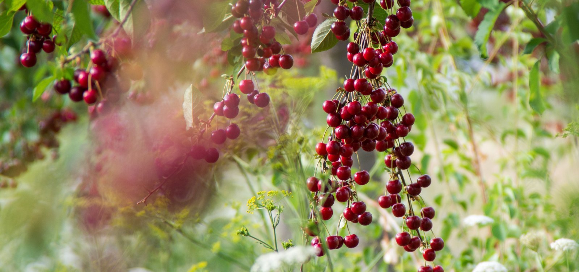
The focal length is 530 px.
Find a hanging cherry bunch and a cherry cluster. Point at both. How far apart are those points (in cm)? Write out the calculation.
Hanging cherry bunch: at (35, 38), depth ≈ 64.8 cm
Cherry cluster: at (95, 81), depth ≈ 70.7 cm
Difference in the image plane ≈ 6.9 cm
Depth difference = 70.7 - 64.8 = 5.9 cm
Distance = sqrt(difference in the image plane^2 + depth difference^2) = sqrt(6.9^2 + 5.9^2) = 9.1 cm
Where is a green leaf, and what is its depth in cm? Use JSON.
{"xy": [535, 89], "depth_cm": 61.1}
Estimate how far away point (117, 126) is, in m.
0.968
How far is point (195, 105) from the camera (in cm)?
50.5
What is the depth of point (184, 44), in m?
0.950
